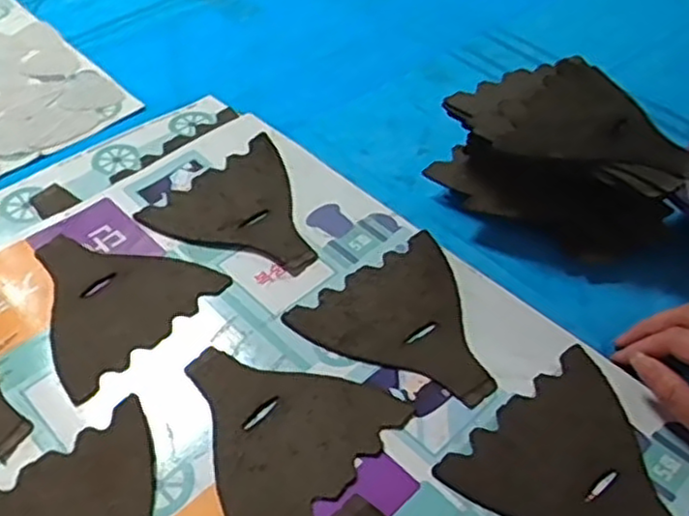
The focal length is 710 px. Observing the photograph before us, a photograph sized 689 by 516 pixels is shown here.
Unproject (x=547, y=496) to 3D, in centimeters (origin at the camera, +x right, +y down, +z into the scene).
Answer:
(11.6, 13.7, 40.5)

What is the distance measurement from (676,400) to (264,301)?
0.276 meters

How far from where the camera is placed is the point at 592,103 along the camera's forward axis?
1.806 feet

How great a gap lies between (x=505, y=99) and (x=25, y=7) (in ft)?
1.877

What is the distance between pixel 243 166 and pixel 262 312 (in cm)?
15.3

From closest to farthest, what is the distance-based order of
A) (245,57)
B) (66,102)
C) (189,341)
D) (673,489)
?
(673,489) → (189,341) → (66,102) → (245,57)

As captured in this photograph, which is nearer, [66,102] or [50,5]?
[66,102]

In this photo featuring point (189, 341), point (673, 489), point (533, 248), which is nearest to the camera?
point (673, 489)

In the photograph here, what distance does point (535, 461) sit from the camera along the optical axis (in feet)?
1.389

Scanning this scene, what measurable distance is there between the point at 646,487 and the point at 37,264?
0.434m

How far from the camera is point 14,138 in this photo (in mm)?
622

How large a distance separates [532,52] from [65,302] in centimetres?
54.0

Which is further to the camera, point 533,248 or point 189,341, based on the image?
point 533,248

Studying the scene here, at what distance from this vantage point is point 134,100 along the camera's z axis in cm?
66.8

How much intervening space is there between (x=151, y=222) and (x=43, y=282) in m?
0.091

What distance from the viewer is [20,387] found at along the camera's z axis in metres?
0.453

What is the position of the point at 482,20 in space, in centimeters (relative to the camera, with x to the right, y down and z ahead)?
(15.2, -26.2, 77.8)

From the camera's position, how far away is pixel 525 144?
51.3 cm

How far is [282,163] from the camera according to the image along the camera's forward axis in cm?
59.7

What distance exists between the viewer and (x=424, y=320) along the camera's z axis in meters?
0.495

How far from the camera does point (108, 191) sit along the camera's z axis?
0.573 m

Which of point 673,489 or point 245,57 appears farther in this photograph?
point 245,57

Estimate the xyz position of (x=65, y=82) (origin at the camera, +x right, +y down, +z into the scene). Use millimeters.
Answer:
(-270, -170, 682)
